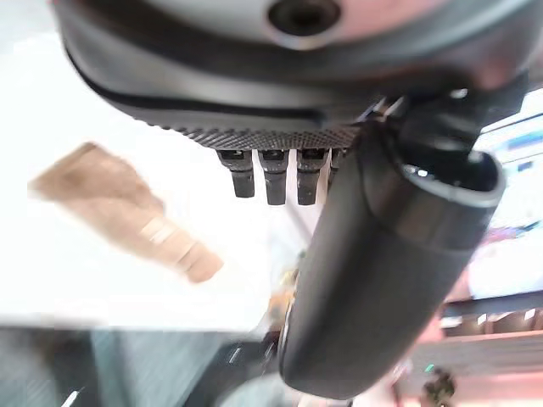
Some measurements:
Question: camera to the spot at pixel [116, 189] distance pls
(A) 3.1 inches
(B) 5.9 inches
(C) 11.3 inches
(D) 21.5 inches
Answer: C

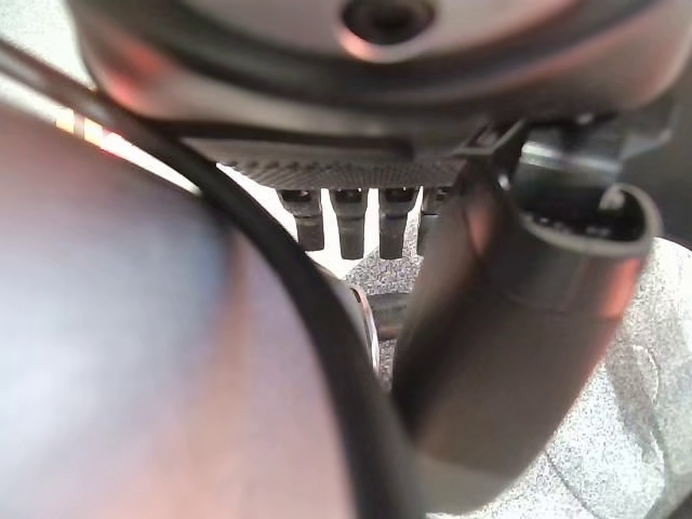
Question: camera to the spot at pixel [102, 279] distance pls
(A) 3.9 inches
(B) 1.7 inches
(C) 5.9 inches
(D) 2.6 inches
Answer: D

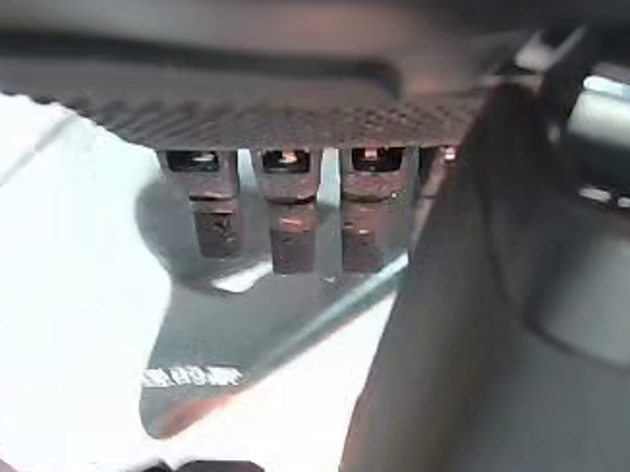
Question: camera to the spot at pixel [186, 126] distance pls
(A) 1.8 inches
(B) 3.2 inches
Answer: B

